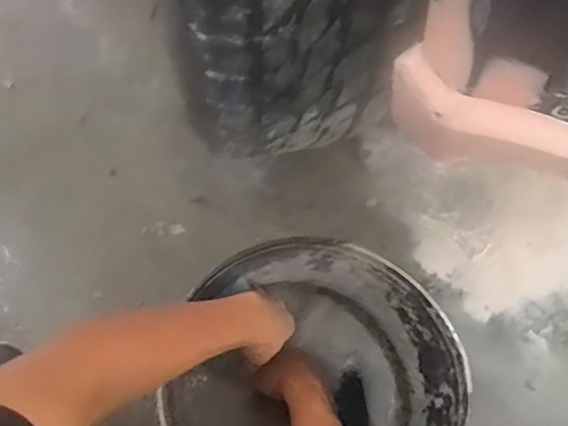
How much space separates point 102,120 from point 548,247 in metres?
0.823

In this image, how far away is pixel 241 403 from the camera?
688 millimetres

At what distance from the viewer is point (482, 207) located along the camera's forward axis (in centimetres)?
104.0

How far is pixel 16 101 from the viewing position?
101.0 cm

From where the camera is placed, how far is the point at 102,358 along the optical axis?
1.333ft

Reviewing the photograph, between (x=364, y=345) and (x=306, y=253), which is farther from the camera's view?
(x=364, y=345)

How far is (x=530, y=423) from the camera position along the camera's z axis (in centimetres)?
91.6

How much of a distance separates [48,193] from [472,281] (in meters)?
0.746

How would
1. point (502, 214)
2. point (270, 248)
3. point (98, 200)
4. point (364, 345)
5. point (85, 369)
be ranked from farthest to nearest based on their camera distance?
point (502, 214) > point (98, 200) > point (364, 345) > point (270, 248) > point (85, 369)

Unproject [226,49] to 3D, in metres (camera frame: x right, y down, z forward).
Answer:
(-0.056, -0.155, 0.520)

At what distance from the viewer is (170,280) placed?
37.23 inches

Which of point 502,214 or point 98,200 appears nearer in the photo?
point 98,200

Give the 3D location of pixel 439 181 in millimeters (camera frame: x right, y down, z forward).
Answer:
(266, -55, 1033)

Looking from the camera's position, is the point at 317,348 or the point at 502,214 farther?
the point at 502,214

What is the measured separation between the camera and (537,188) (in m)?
1.073

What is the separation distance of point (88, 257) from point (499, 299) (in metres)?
0.690

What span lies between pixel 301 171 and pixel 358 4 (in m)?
0.523

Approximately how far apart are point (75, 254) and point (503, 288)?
0.722 m

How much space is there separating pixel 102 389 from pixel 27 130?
740mm

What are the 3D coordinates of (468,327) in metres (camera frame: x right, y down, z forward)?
(0.295, 0.187, 0.974)

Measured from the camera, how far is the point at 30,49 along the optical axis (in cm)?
108.9

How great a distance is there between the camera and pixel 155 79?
3.376 feet

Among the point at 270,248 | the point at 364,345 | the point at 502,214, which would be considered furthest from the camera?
the point at 502,214
